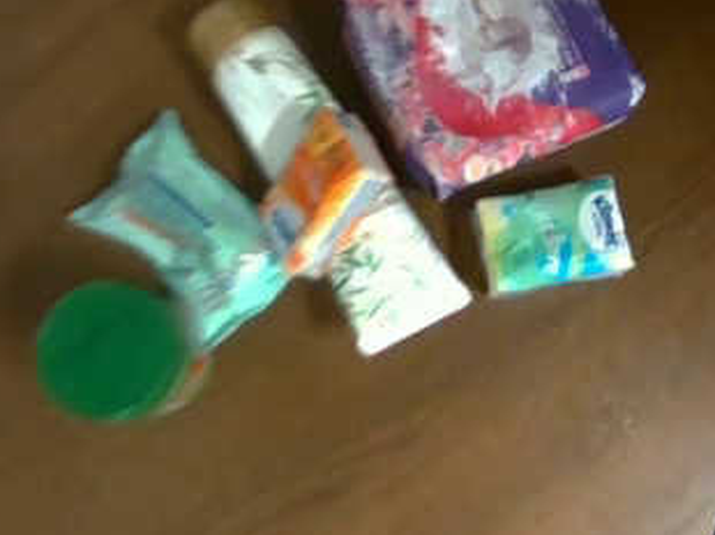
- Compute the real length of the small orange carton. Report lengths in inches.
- My estimate is 3.1in.
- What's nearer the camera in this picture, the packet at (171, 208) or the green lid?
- The green lid is closest.
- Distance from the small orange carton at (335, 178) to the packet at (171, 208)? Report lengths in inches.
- I'd say 4.1in.
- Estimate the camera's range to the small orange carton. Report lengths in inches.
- It's about 14.3in away.
